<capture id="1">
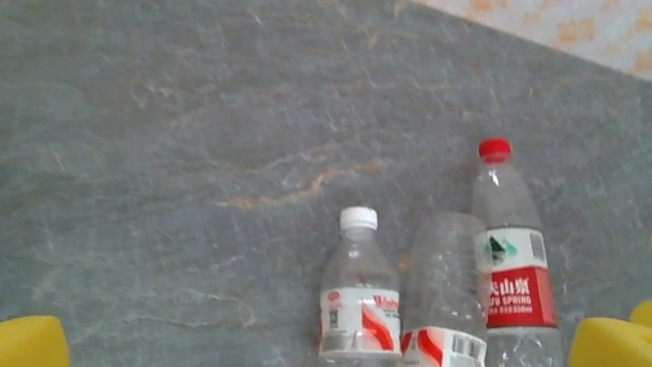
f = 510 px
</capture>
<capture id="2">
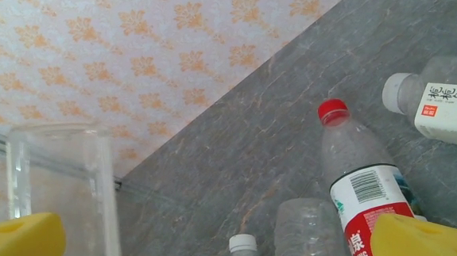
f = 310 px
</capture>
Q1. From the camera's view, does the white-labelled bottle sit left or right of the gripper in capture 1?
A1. Right.

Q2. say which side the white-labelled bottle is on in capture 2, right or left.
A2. Right.

